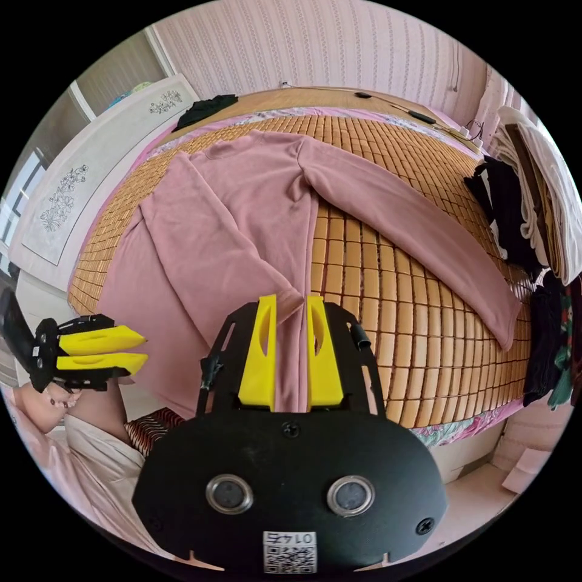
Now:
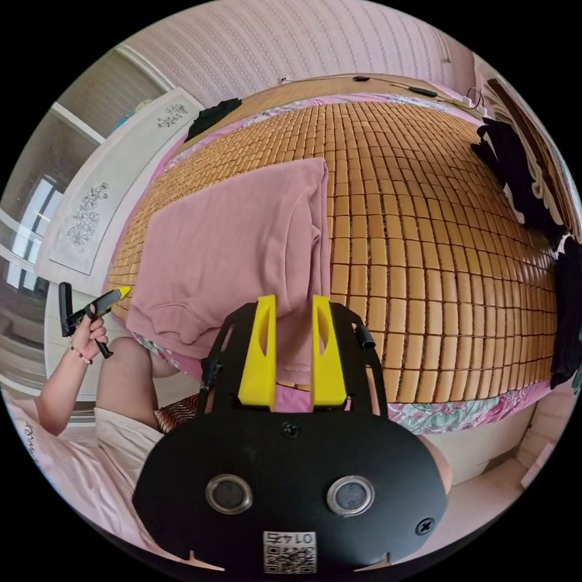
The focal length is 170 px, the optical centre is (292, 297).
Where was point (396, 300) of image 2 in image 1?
[385, 335]
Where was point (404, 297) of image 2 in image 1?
[392, 333]
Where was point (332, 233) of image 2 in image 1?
[324, 258]
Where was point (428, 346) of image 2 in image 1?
[412, 378]
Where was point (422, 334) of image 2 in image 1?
[407, 368]
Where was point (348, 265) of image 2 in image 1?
[340, 295]
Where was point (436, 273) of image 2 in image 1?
[424, 308]
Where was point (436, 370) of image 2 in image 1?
[418, 399]
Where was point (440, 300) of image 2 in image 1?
[425, 334]
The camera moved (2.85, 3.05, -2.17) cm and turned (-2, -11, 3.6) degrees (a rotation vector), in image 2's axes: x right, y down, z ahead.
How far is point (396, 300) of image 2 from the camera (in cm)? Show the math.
Same point in image 1: (385, 335)
Lens distortion: too large to triangulate
Depth by eye ≈ 20.7 cm
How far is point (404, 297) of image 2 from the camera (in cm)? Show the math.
Same point in image 1: (392, 333)
Lens distortion: too large to triangulate
Depth by eye ≈ 20.5 cm
